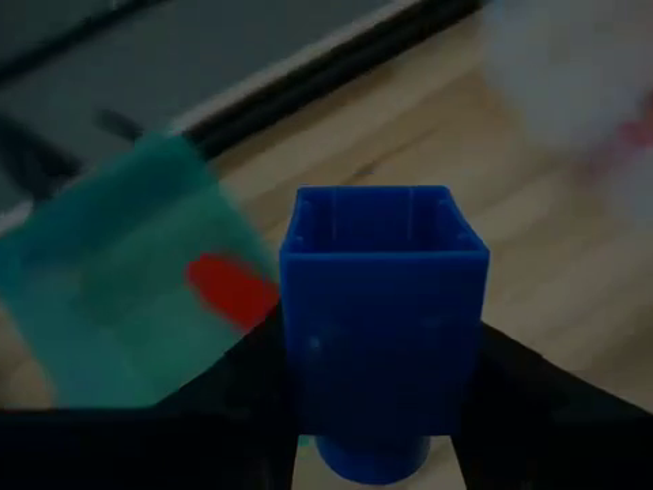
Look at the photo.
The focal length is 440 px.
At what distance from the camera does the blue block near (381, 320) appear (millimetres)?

68 mm

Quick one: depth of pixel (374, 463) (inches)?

3 in

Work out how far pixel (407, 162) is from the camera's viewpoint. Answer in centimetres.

30 cm

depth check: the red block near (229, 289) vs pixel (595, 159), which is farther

pixel (595, 159)

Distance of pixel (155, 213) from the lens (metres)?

0.30 m

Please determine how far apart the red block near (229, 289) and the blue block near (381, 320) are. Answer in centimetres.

20 cm

